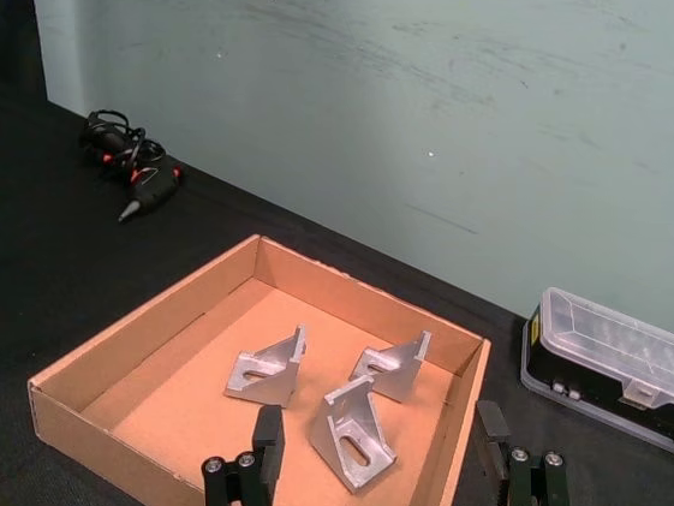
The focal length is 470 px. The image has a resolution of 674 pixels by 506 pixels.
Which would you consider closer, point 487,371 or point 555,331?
point 555,331

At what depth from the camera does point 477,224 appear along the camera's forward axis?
2.359 ft

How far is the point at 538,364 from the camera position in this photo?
0.358m

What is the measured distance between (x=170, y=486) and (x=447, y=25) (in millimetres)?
634

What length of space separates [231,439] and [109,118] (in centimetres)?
89.7

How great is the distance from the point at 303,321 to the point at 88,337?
5.86 inches

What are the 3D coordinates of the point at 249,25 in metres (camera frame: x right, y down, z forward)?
(-0.142, -0.367, 0.763)

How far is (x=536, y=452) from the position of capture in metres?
0.314

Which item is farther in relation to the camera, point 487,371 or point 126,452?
point 487,371

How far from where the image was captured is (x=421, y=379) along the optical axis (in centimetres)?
34.6

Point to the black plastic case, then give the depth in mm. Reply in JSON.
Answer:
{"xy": [626, 368], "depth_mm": 337}

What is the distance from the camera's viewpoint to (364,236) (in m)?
0.814

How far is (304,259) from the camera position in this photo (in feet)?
1.233

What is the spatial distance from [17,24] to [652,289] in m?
1.147

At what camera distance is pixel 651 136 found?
0.577m

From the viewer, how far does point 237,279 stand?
14.82 inches

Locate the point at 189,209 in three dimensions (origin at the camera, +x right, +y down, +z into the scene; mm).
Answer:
(-148, -43, 475)

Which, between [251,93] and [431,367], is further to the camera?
[251,93]
